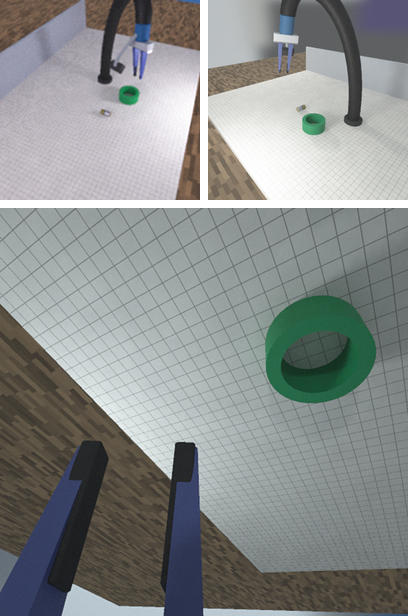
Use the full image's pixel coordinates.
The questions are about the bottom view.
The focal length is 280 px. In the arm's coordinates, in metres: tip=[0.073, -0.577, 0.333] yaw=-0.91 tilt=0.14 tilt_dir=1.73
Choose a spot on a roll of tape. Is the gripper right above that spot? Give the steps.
Roll of tape: at (327, 374)
Going straight down, the gripper lands at: (216, 257)
Offset right in the picture ≈ 0.138 m
Offset up in the picture ≈ -0.115 m
Picture right, in the arm's axes = (cos(yaw), sin(yaw)) = (cos(-0.91), sin(-0.91)) = (0.614, -0.790)
Picture up, in the arm's axes = (-sin(yaw), cos(yaw)) = (0.790, 0.614)
Move = offset right · picture right + offset up · picture up = 0.138 · (0.614, -0.790) + (-0.115) · (0.790, 0.614) = (-0.006, -0.180) m
Target = tip + move = (0.073, -0.577) + (-0.006, -0.180) = (0.067, -0.757) m
Distance to move = √((-0.006)² + (-0.180)²) = 0.180 m
Lined up (within 0.02 m)? 0.180 ≥ 0.02, so no
